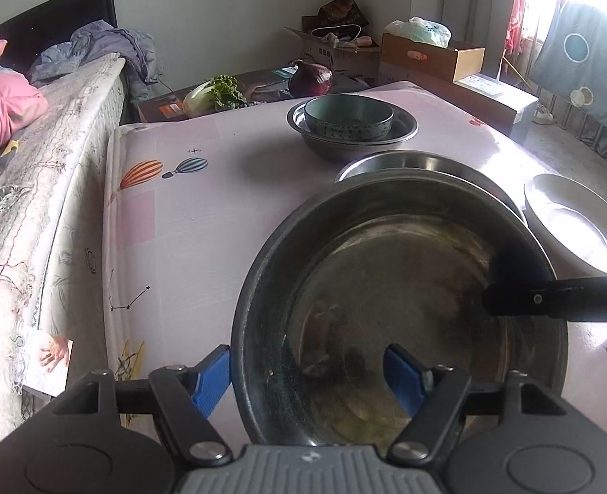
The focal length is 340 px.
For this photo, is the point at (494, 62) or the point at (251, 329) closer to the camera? The point at (251, 329).
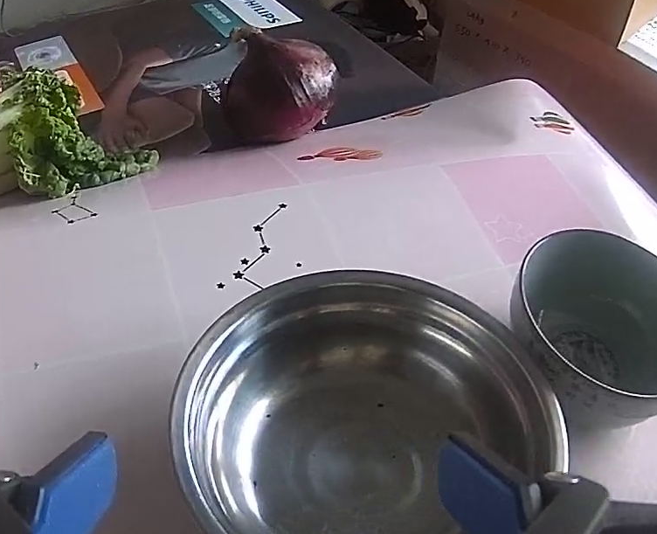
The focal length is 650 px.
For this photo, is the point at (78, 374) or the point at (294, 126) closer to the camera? The point at (78, 374).
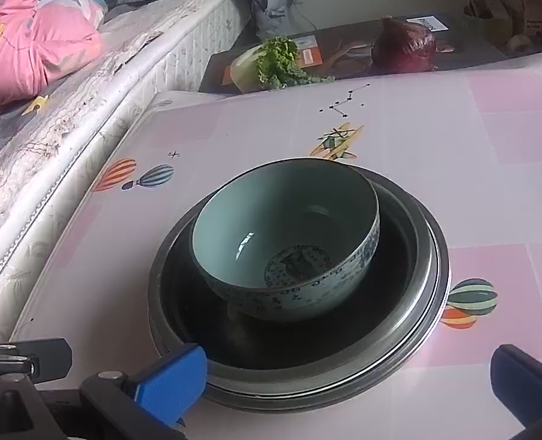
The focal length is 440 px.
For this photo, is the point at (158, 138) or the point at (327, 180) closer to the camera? The point at (327, 180).
